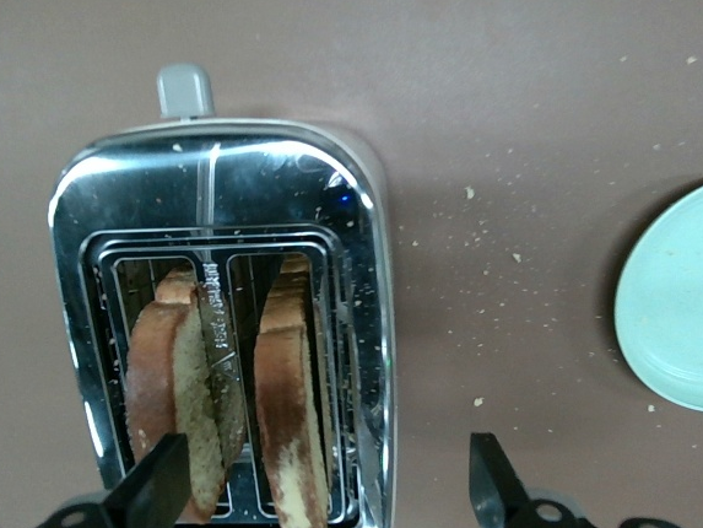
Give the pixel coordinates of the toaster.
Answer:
(210, 167)

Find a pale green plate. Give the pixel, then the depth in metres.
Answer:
(695, 296), 0.374 metres

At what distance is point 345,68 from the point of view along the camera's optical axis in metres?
0.35

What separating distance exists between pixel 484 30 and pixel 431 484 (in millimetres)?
392

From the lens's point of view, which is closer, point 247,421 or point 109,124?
point 247,421

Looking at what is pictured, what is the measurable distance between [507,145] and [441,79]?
0.07 metres

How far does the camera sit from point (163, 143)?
197mm

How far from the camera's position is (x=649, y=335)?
1.260 ft

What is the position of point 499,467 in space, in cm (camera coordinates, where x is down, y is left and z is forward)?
(5.4, -3.9, 12.5)

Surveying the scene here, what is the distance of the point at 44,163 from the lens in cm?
38.7

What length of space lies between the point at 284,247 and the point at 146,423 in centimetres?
8.6

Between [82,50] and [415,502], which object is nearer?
[82,50]

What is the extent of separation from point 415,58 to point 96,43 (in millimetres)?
240

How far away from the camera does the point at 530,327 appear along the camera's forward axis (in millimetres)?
396

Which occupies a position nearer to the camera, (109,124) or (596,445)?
(109,124)

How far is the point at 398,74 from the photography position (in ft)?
1.15

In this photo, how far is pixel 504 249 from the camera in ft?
1.25

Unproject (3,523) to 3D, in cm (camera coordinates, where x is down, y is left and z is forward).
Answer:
(26.5, 35.6, 49.2)

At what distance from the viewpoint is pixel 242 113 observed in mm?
366
